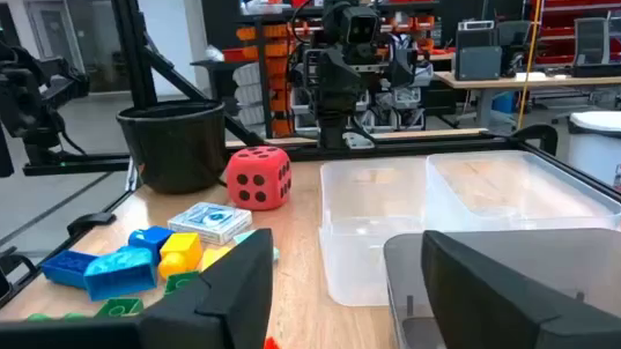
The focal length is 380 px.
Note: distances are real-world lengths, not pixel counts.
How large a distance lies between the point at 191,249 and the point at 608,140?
2146mm

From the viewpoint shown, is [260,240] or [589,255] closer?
[260,240]

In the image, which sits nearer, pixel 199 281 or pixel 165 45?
pixel 199 281

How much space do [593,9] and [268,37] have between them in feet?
13.30

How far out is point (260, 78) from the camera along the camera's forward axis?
2.78m

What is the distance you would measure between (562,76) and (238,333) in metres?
2.75

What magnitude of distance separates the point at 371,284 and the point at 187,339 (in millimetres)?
305

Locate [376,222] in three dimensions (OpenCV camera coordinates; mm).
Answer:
(88, 65, 498)

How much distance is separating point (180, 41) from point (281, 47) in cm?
251.1

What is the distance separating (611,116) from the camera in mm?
1919

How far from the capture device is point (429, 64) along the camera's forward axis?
2.33m

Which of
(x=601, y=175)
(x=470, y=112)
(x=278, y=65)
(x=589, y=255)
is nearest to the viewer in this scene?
(x=589, y=255)

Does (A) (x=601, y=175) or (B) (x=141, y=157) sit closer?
(B) (x=141, y=157)

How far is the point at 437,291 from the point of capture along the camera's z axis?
0.304ft

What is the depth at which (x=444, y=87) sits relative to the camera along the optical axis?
2598mm

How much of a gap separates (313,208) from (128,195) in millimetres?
326

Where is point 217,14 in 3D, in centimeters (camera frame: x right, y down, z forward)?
(-114.8, -198.6, 465.1)

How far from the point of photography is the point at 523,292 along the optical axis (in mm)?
66

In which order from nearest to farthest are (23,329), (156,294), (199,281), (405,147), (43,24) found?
1. (23,329)
2. (199,281)
3. (156,294)
4. (405,147)
5. (43,24)

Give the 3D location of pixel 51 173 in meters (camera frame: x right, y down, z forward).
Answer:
(-0.535, -0.001, 0.769)

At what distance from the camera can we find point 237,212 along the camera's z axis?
1.681 ft

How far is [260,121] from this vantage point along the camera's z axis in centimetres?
297.3

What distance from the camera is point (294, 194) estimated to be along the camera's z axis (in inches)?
23.60
